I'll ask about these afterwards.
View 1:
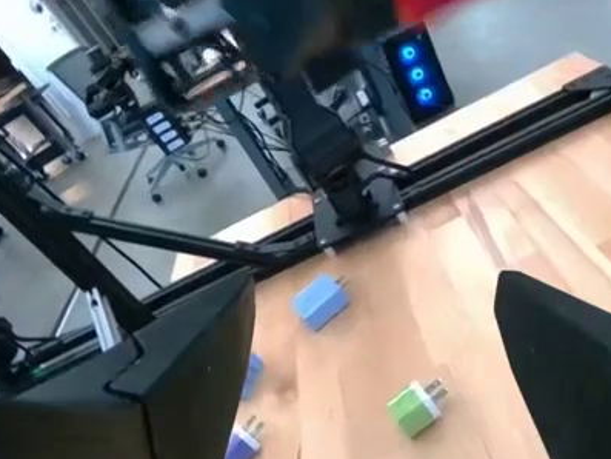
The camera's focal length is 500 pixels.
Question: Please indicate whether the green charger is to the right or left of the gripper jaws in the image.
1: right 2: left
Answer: 1

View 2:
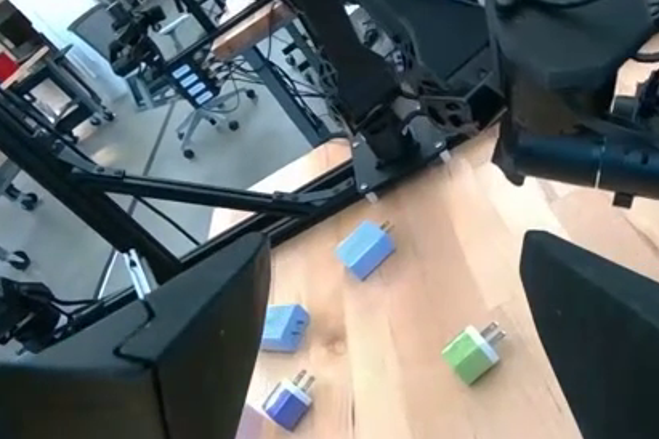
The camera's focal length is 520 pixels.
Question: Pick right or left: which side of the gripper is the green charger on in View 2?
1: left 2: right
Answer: 2

